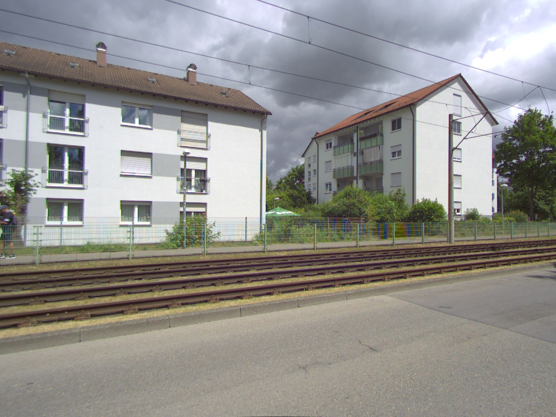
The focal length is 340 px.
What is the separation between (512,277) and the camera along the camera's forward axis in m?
7.87

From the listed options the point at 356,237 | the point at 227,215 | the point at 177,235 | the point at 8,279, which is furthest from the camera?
the point at 227,215

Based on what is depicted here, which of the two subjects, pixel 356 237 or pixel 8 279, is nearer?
pixel 8 279

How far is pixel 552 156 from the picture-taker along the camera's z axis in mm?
41300

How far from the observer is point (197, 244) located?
15.0 m

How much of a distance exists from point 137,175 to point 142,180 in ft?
1.25

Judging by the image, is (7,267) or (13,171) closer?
(7,267)

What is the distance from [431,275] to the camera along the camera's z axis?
7855 millimetres

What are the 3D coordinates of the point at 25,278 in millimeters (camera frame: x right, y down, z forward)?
(-6156, 1648, 8419)

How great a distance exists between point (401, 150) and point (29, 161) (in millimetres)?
30120

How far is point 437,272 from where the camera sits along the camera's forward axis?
854cm

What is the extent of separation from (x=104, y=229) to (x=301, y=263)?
43.4ft

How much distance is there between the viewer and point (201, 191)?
21.8 metres

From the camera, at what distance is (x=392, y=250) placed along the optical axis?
531 inches

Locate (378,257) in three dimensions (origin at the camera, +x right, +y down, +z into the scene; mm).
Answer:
(3733, 1739, 12602)

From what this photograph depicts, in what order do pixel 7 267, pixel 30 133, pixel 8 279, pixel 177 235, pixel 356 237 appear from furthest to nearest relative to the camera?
pixel 30 133
pixel 356 237
pixel 177 235
pixel 7 267
pixel 8 279

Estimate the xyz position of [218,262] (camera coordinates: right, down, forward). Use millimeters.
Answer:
(-1982, 1726, 11398)

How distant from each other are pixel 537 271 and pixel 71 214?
20728 millimetres

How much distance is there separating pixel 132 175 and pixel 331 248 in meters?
12.3

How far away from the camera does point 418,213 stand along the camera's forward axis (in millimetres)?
25173

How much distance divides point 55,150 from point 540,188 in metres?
60.0

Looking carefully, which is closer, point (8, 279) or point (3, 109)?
point (8, 279)

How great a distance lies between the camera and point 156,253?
11872mm
